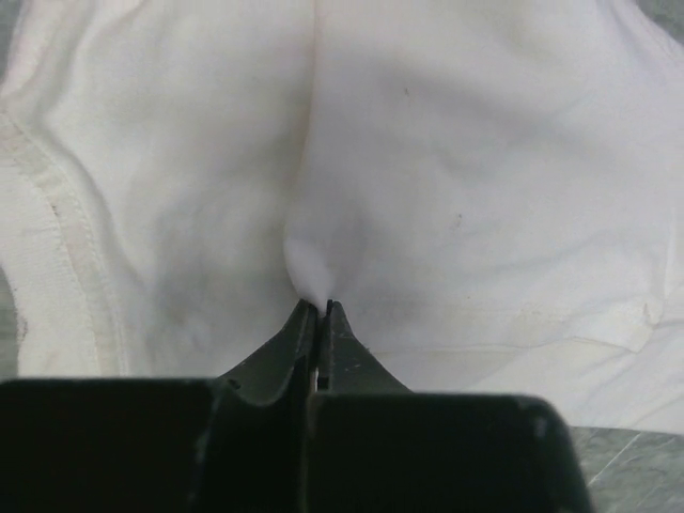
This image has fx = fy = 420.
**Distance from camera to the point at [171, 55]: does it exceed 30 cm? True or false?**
False.

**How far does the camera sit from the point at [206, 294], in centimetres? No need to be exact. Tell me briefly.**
The range from the camera to the point at [206, 294] is 15 cm.

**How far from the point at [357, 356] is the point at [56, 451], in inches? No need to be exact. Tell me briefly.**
The straight-line distance between the point at [56, 451] and the point at [357, 356] is 3 in.

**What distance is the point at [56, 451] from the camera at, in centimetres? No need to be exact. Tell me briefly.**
The camera sees the point at [56, 451] at a depth of 3 cm.

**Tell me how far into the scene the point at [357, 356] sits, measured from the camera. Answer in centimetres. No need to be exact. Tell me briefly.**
The point at [357, 356] appears at a camera distance of 9 cm.

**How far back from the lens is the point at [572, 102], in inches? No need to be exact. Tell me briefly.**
The point at [572, 102] lies at roughly 6 in from the camera.

